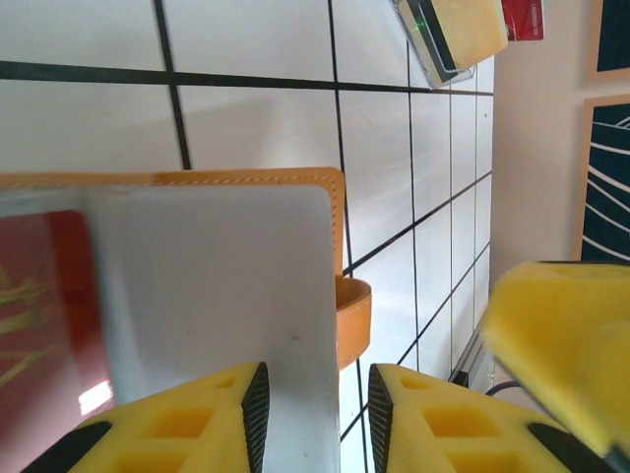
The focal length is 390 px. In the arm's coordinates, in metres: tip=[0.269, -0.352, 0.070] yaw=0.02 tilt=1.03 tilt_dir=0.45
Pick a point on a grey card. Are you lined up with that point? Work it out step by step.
Grey card: pixel (217, 286)
Going straight down, the gripper lands at: (318, 380)
Gap right in the image ≈ -0.013 m
Gap up in the image ≈ 0.022 m
Image right, in the arm's axes = (cos(yaw), sin(yaw)) = (cos(0.02), sin(0.02)) = (1.000, 0.020)
Image up, in the arm's axes = (-sin(yaw), cos(yaw)) = (-0.020, 1.000)
Move = gap right · image right + gap up · image up = -0.013 · (1.000, 0.020) + 0.022 · (-0.020, 1.000) = (-0.013, 0.022) m
Target = tip + move = (0.269, -0.352) + (-0.013, 0.022) = (0.256, -0.330) m
Length of the move = √((-0.013)² + 0.022²) = 0.026 m
Lined up (within 0.02 m)? 0.026 ≥ 0.02, so no
